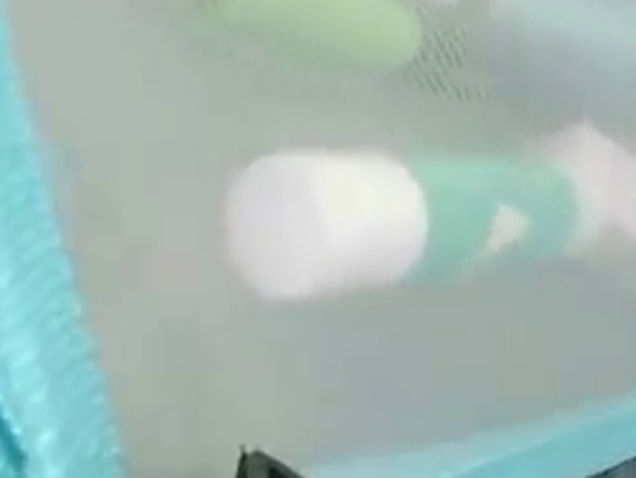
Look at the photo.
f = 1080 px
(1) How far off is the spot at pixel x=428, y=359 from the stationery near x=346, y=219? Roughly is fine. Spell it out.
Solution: three centimetres
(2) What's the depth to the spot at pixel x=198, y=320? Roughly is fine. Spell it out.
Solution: sixteen centimetres
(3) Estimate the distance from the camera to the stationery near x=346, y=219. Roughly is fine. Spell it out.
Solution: nineteen centimetres
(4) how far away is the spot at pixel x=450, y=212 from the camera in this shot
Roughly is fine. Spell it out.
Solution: twenty centimetres
